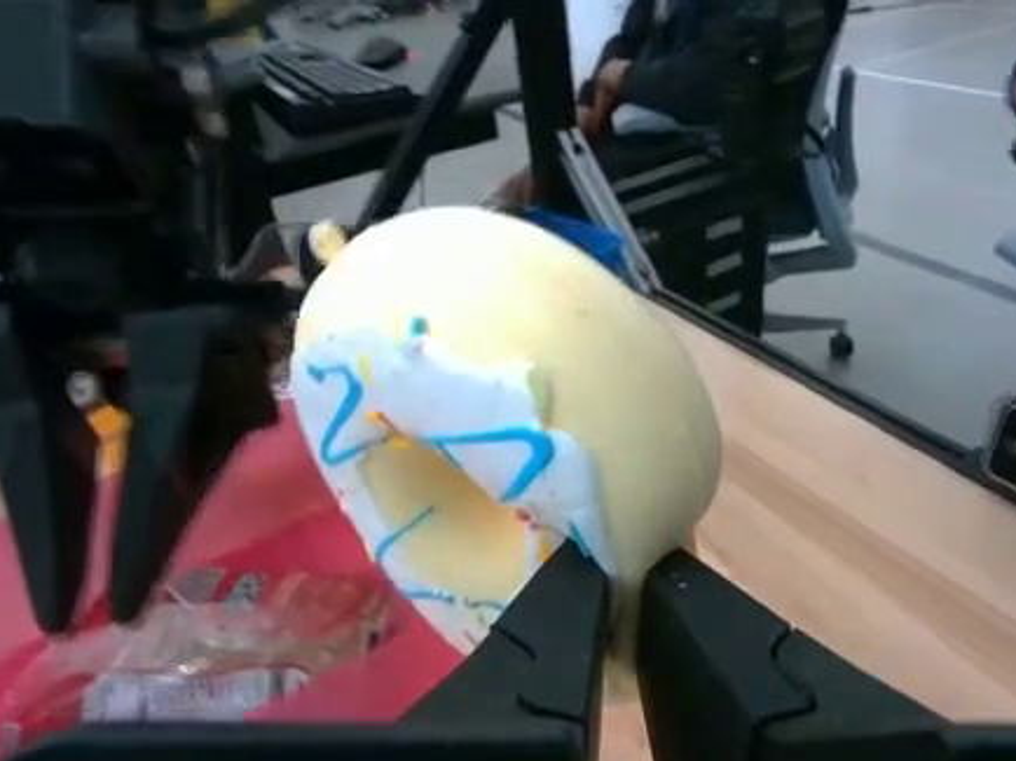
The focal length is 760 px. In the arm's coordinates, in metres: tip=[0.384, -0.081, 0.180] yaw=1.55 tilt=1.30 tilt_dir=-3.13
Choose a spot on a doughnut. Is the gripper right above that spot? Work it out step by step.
Doughnut: at (499, 394)
Going straight down, the gripper lands at: (619, 561)
Error right in the picture ≈ -0.011 m
Error up in the picture ≈ -0.009 m (as if seen from straight overhead; perspective puts the point's pixel above the landing spot)
Picture right, in the arm's axes = (cos(yaw), sin(yaw)) = (cos(1.55), sin(1.55)) = (0.021, 1.000)
Picture up, in the arm's axes = (-sin(yaw), cos(yaw)) = (-1.000, 0.021)
Move = error right × picture right + error up × picture up = -0.011 × (0.021, 1.000) + (-0.009) × (-1.000, 0.021) = (0.009, -0.011) m
New position = tip + move = (0.384, -0.081) + (0.009, -0.011) = (0.393, -0.092) m
Length of the move = √(0.009² + (-0.011)²) = 0.014 m
Lined up (within 0.02 m)? 0.014 < 0.02, so yes
